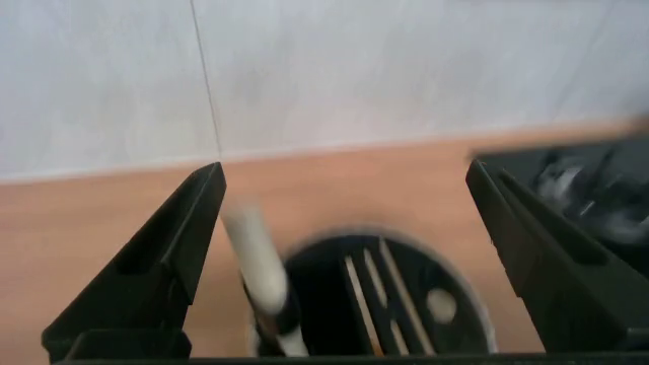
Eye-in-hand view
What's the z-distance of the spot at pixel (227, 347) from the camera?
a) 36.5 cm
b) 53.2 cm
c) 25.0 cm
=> a) 36.5 cm
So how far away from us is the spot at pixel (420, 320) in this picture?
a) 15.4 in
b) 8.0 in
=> b) 8.0 in
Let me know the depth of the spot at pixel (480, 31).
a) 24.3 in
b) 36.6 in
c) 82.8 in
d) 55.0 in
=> a) 24.3 in
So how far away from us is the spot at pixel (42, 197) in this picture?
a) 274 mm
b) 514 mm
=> b) 514 mm
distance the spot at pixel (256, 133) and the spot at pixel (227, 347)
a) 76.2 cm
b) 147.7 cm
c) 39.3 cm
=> c) 39.3 cm
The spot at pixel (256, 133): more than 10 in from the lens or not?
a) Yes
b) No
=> a) Yes
